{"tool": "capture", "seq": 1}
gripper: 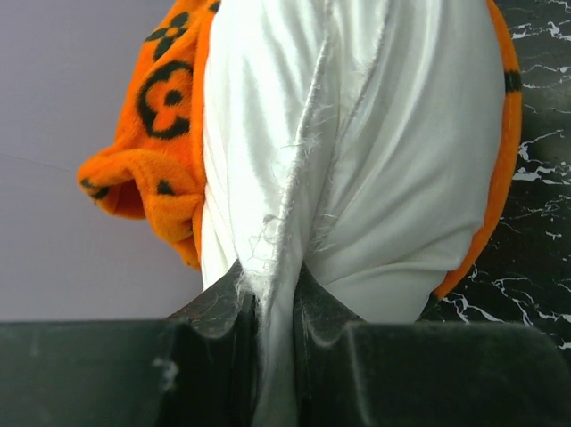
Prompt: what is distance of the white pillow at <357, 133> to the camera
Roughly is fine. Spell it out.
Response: one hundred twenty-six millimetres

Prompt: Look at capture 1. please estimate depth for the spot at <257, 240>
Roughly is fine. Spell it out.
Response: one hundred five millimetres

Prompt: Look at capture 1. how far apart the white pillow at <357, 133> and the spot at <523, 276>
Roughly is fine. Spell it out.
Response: four hundred fifty millimetres

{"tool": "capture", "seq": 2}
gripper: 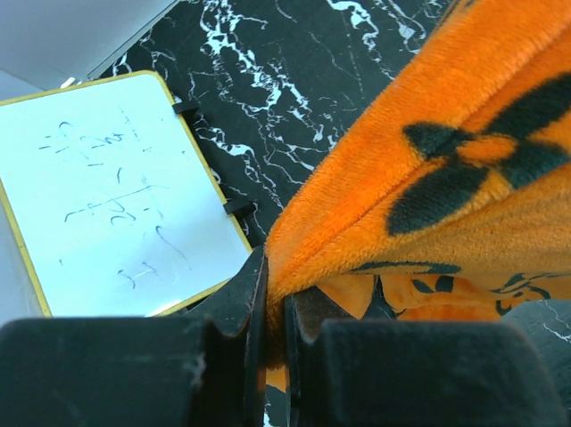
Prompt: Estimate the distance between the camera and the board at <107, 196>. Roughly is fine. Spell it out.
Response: three hundred eighty-one millimetres

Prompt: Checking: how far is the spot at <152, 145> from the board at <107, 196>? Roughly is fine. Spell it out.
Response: eighty-one millimetres

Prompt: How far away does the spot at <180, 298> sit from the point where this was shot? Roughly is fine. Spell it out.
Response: three hundred sixty-six millimetres

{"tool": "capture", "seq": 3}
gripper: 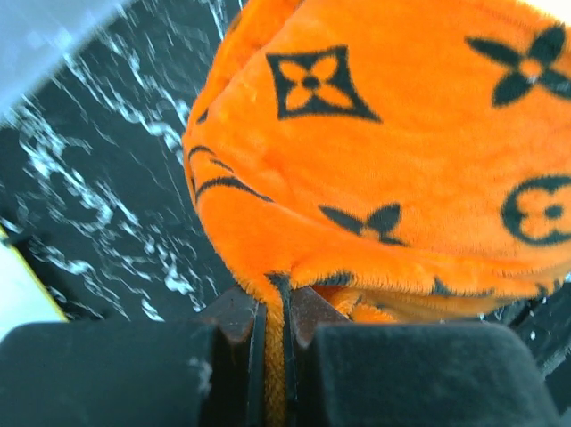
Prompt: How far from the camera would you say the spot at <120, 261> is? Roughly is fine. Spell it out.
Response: four hundred seventy-seven millimetres

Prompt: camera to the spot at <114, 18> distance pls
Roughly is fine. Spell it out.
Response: five hundred eleven millimetres

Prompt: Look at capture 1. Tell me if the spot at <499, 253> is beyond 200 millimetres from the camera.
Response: yep

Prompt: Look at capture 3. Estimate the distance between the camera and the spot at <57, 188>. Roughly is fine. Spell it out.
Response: four hundred eighty-six millimetres

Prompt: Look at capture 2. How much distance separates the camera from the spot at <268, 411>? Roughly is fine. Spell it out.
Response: four hundred eighteen millimetres

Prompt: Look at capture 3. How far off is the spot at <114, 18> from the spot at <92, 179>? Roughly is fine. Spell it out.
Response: two hundred forty-three millimetres

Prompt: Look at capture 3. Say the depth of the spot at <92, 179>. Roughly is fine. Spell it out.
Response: four hundred eighty-seven millimetres

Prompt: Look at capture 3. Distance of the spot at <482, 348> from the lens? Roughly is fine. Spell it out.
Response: thirty-two millimetres

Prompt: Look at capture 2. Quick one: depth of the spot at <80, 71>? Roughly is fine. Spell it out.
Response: five hundred seventeen millimetres

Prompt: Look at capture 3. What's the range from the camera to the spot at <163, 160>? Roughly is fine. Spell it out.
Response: four hundred ninety millimetres

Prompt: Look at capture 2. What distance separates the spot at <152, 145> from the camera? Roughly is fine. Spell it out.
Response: four hundred sixteen millimetres

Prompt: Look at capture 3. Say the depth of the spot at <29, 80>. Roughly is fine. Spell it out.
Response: four hundred ninety-two millimetres

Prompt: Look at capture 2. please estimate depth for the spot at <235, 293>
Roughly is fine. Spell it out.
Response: ninety-seven millimetres

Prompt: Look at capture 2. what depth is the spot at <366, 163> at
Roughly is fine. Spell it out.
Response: one hundred millimetres

